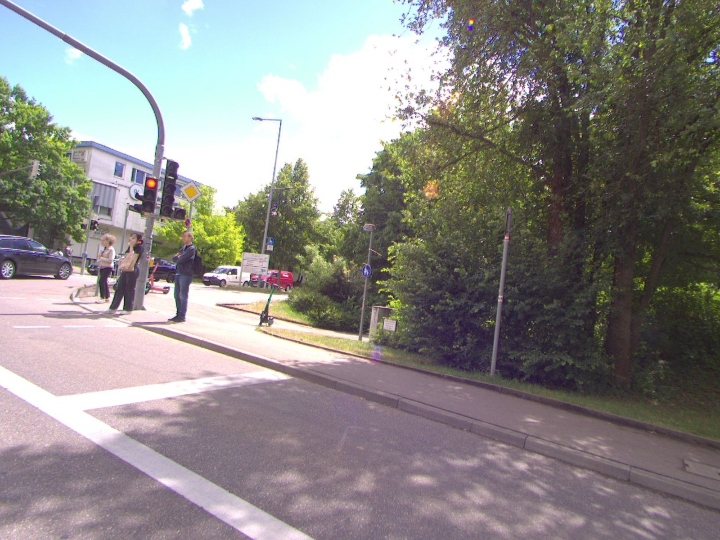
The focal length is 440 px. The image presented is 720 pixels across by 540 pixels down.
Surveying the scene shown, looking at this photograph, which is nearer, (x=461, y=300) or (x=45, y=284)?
(x=461, y=300)

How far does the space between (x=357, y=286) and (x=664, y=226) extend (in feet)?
47.4

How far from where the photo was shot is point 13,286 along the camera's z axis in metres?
13.8

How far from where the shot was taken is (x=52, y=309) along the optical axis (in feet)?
33.2

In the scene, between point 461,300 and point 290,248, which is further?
point 290,248

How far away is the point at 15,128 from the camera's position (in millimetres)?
31935

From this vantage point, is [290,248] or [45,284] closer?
[45,284]

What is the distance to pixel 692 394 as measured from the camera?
8.88 m

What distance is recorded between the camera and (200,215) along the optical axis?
47.0m

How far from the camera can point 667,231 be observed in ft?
29.2

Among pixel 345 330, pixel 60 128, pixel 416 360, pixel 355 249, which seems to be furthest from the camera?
pixel 60 128

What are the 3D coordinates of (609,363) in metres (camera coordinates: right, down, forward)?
(5.32, 1.91, 9.11)

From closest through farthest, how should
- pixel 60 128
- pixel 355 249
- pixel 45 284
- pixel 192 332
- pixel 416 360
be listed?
pixel 192 332
pixel 416 360
pixel 45 284
pixel 355 249
pixel 60 128

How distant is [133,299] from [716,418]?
11.8 meters

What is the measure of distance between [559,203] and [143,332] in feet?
29.6

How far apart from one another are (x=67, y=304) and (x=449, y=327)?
362 inches

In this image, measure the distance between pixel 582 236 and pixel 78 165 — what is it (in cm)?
4412

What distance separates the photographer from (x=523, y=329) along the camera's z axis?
858 cm

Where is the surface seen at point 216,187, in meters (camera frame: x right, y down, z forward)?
(-15.46, -8.57, 49.38)

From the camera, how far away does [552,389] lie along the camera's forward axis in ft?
26.5

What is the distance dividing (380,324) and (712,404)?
9741 millimetres

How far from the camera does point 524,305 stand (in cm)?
783

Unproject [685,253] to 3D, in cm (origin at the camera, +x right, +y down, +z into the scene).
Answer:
(704, -35, 922)
